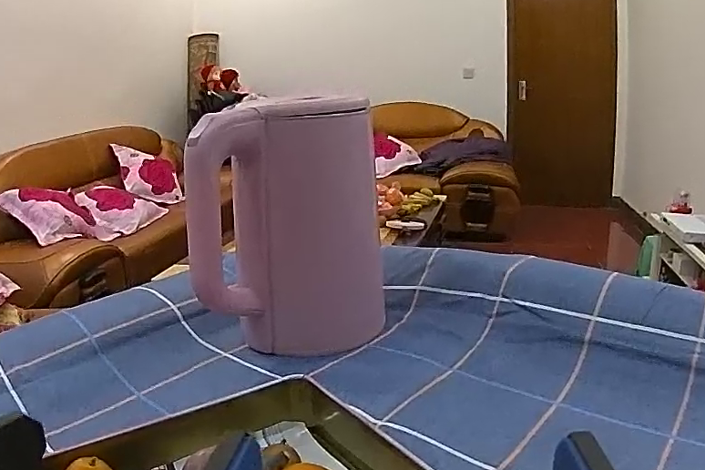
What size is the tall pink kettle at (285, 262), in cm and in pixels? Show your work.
True size ≈ 21.4 cm
Edges: (274, 99), (292, 355)
Size in pixels = √((292 - 274)² + (355 - 99)²) = 257 px
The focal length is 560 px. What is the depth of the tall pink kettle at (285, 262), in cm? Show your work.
Depth = focal length × true size / size in pixels = 560 × 21.4 / 257 = 46.6 cm
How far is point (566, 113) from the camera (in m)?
4.142
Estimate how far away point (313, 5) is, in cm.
403.6
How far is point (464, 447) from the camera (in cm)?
34.8
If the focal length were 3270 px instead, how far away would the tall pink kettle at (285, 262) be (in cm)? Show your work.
Depth = focal length × true size / size in pixels = 3270 × 21.4 / 257 = 272.3 cm
